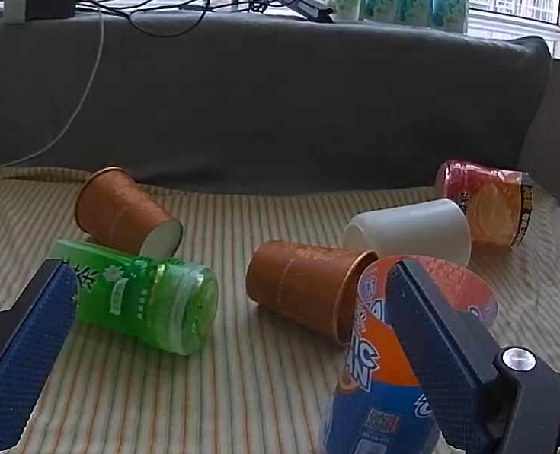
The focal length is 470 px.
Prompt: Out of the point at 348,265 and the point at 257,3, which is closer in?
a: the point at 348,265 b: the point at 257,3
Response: a

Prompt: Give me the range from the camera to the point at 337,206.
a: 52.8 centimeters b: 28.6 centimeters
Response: a

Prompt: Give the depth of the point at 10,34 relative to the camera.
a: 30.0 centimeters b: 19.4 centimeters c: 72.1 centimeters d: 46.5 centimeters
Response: d

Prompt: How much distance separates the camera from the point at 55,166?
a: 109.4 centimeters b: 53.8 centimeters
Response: b

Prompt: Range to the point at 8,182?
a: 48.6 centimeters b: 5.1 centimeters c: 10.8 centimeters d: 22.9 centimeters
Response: a

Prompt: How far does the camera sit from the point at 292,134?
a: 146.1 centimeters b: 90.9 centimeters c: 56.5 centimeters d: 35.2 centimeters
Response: c

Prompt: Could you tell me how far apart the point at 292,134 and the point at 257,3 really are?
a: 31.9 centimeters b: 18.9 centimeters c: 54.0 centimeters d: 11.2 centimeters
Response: b

